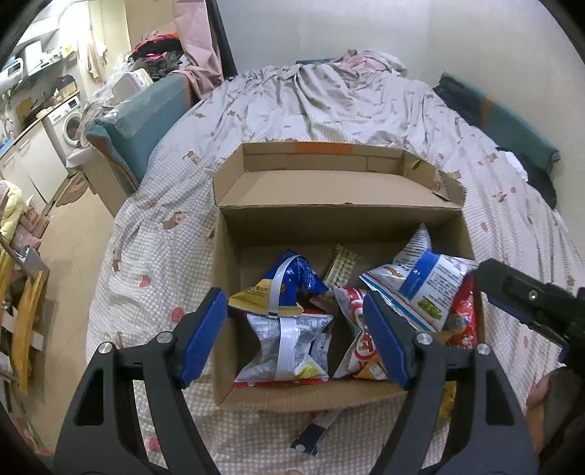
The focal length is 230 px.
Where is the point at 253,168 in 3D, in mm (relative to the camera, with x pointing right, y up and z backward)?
(-67, 109, -359)

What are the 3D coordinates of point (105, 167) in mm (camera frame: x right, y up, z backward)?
(-627, 225, -530)

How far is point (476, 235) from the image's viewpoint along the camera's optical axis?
1.081ft

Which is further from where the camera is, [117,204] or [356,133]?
[117,204]

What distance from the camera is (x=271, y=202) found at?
0.689 feet

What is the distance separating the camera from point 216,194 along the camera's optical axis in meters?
0.208

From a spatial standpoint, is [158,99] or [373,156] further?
[158,99]

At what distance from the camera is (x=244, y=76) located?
0.954 m

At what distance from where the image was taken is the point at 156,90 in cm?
41.7

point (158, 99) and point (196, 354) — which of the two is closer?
point (196, 354)

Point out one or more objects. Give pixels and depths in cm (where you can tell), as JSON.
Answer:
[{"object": "silver bag", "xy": [285, 344], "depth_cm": 19.0}, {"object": "checked bedspread", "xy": [161, 256], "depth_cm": 32.1}, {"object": "open cardboard box", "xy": [336, 216], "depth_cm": 22.7}, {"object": "small dark wrapper", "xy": [314, 435]}, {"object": "blue bag", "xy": [293, 278], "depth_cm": 21.6}, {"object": "teal cushion", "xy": [135, 124], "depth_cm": 34.3}]

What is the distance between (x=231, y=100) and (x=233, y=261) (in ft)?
2.450

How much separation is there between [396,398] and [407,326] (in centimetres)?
20.8

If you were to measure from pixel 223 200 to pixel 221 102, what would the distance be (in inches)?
26.21

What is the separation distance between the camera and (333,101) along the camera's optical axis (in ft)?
2.533

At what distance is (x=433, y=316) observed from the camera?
17.3 centimetres

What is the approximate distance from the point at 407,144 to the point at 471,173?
0.199 metres

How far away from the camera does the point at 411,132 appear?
568mm
